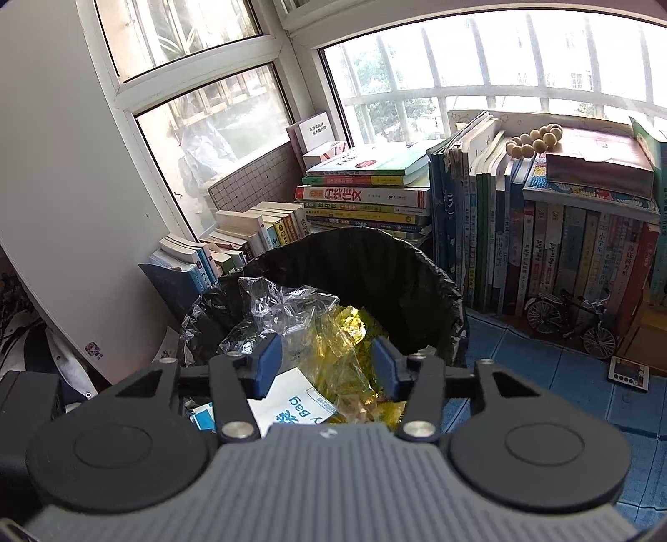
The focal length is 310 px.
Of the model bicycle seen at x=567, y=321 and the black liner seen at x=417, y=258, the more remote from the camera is the model bicycle.
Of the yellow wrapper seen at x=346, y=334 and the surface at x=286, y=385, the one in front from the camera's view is the surface at x=286, y=385.
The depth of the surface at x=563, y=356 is 375 mm.
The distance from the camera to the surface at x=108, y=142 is 428 mm.
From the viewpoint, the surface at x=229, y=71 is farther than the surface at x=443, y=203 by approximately 156 mm.
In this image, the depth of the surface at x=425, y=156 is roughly 469 mm.
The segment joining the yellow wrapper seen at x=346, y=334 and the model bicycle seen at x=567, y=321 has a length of 367 mm.
